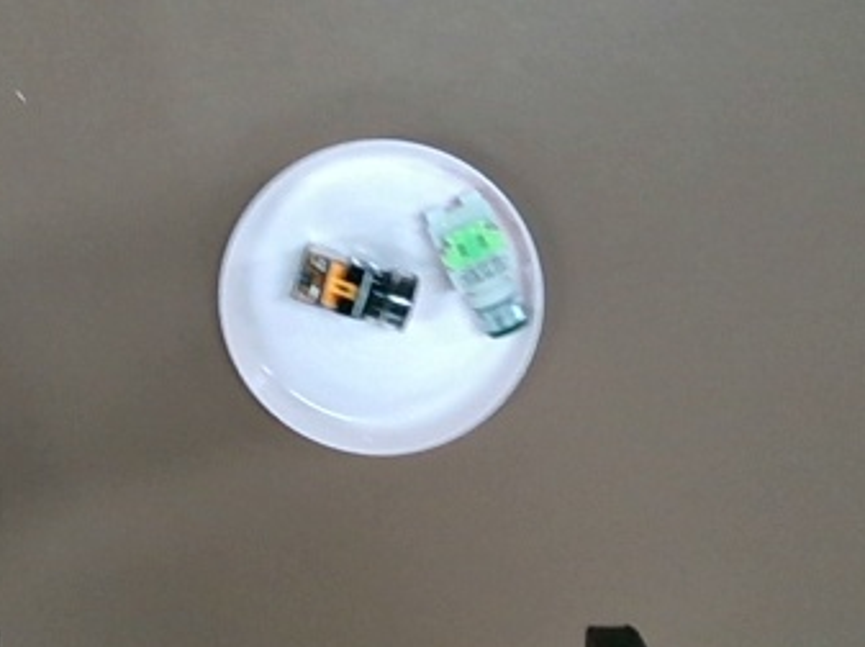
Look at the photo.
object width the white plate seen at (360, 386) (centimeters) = 18.6
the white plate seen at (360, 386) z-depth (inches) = 23.3
